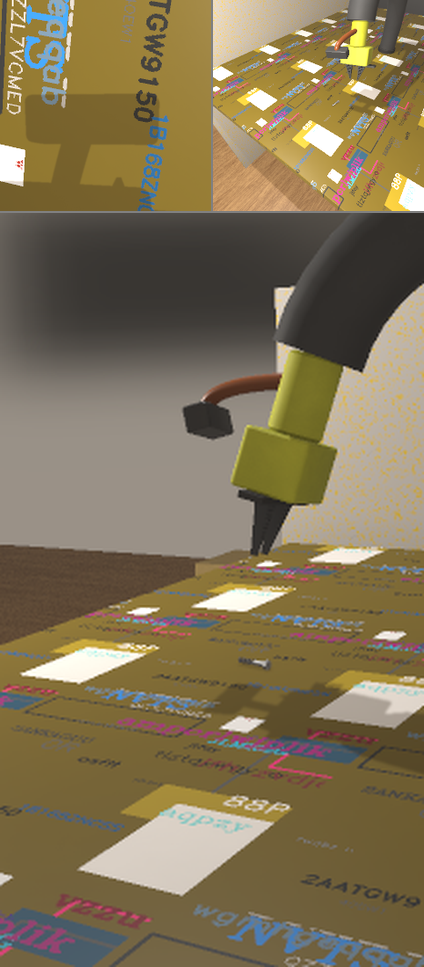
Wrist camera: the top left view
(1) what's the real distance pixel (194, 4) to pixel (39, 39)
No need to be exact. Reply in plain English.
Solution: It's about 9 centimeters.
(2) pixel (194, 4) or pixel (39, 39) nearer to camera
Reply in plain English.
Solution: Pixel (194, 4) is closest.
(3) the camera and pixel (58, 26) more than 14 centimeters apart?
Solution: yes
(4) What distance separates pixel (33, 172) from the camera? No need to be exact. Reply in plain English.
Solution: Approximately 25 centimeters.
